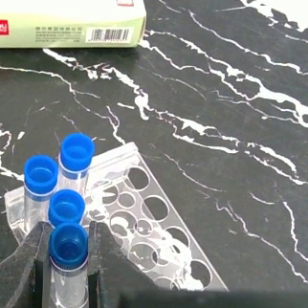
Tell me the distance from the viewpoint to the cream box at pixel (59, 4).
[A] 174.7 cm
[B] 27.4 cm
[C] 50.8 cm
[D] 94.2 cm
[B] 27.4 cm

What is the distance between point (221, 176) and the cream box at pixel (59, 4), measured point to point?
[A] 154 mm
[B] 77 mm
[A] 154 mm

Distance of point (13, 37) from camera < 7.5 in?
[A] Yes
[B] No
[B] No

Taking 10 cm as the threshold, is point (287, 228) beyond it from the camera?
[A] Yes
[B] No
[A] Yes

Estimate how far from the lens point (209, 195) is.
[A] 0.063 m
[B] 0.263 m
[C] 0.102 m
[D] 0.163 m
[B] 0.263 m

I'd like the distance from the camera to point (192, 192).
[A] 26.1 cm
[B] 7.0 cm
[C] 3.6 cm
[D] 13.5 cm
[A] 26.1 cm

